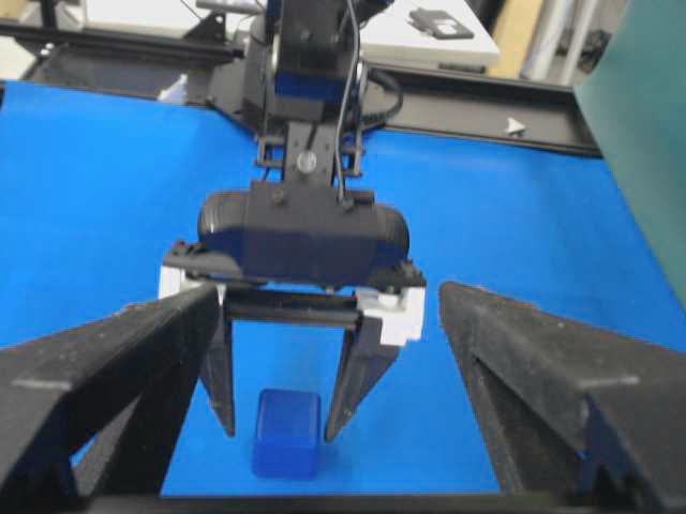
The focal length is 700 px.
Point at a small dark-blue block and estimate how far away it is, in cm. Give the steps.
Pixel: (286, 433)
Edges: (283, 479), (292, 390)
Span in the image = sqrt((292 - 283)**2 + (479 - 390)**2) = 89 px
Real span ~ 5.5 cm
Depth = focal length * real span / span in the image = 700 * 5.5 / 89 = 43.3 cm
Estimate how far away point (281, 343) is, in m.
0.52
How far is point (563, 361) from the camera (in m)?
0.09
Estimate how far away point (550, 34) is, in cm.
249.3
